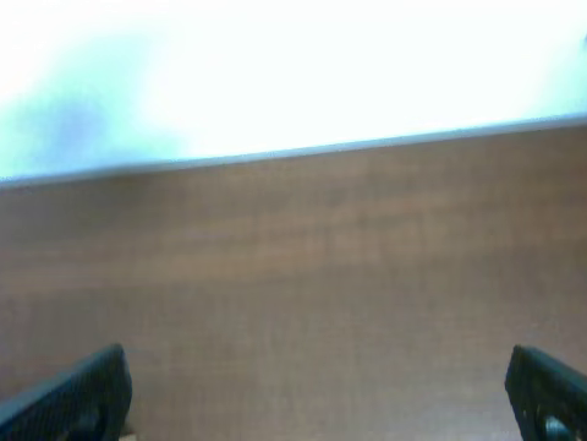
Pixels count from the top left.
> Estimate how far from the lens the spot at pixel column 174, row 107 is. Answer in cm.
40.2 cm
> What's the as-the-crow-flies distance from the spot at pixel column 379, row 53 to the spot at pixel column 28, row 165 in cm?
42.9 cm
> Is the spot at pixel column 103, row 248 less than 30 cm from the camera?
No
> Camera-to-spot at pixel column 16, row 321 range in cm?
46.2 cm
> is the spot at pixel column 28, row 165 more distant from the lens than the spot at pixel column 580, row 270
Yes
